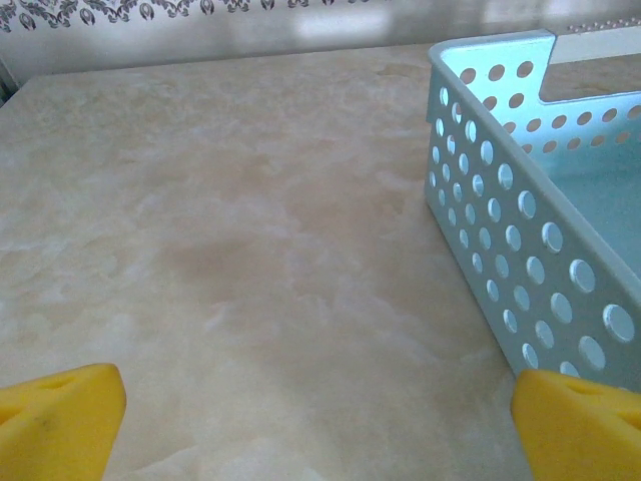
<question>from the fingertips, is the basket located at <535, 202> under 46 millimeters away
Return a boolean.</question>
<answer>False</answer>
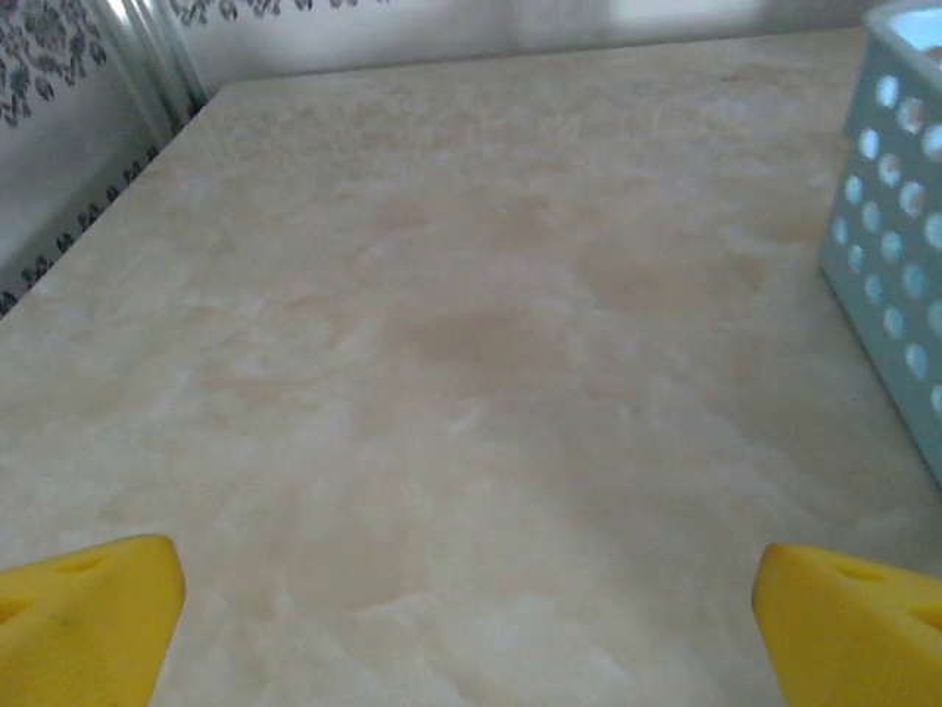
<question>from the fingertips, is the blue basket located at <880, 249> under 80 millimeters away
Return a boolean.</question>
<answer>False</answer>
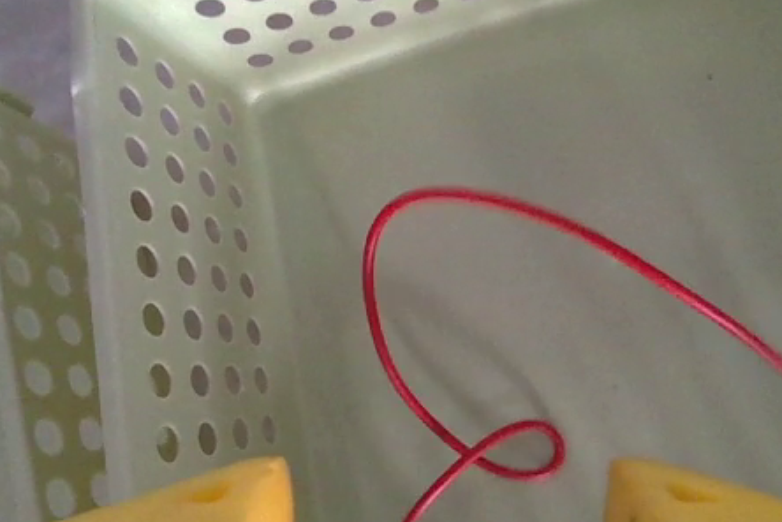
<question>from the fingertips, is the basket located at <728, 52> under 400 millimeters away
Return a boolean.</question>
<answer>True</answer>
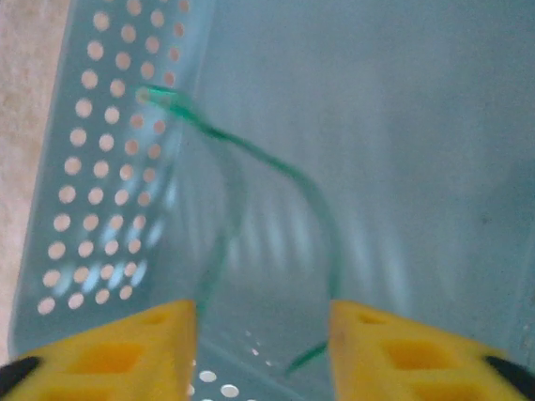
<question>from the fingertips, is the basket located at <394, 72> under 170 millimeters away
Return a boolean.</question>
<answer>True</answer>
